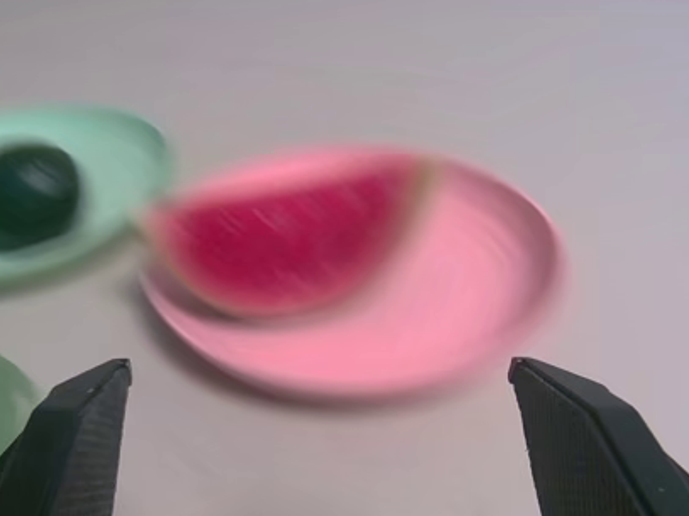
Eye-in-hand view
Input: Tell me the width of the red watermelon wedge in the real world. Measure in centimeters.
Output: ~5.3 centimetres
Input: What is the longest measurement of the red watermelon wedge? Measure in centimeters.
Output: ~10.6 centimetres
